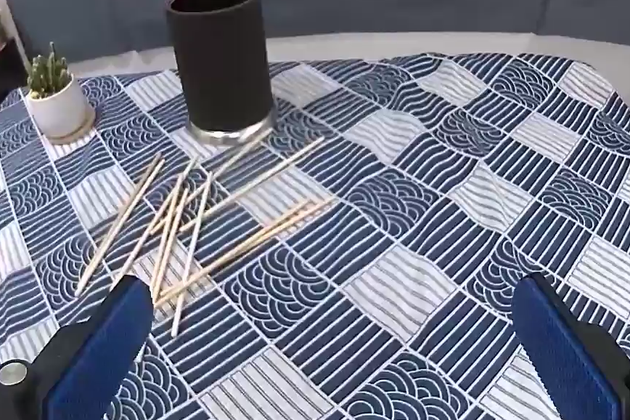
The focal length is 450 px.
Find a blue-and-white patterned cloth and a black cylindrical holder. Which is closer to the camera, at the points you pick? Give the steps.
Blue-and-white patterned cloth: pixel (345, 393), depth ~ 29.7 cm
Black cylindrical holder: pixel (216, 22), depth ~ 42.6 cm
Comparison: 29.7 < 42.6
Answer: blue-and-white patterned cloth
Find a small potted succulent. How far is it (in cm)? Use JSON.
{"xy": [59, 107], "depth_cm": 49.9}
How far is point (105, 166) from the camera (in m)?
0.49
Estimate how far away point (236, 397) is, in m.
0.30
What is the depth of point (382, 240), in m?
0.41
